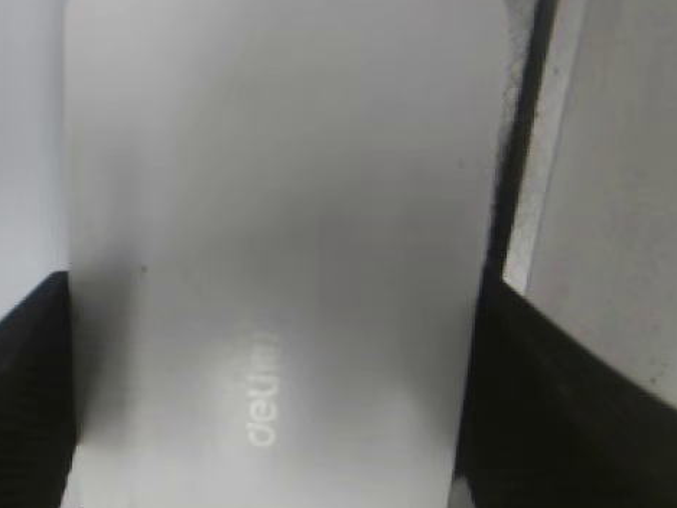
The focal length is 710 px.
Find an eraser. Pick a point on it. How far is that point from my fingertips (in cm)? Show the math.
Where the fingertips would meet: pixel (265, 314), depth ≈ 12.1 cm
Eraser: pixel (283, 134), depth ≈ 9.9 cm
Forward = object depth - fingertip depth = 9.9 - 12.1 = -2.2 cm
Right of the fingertips ≈ 0.3 cm
Down from the fingertips ≈ -3.0 cm
Total distance = √(forward² + right² + down²) = √((-2.2)² + 0.3² + (-3.0)²) = 3.7 cm
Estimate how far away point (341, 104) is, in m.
0.098
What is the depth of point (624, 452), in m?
0.070
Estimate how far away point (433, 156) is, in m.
0.101
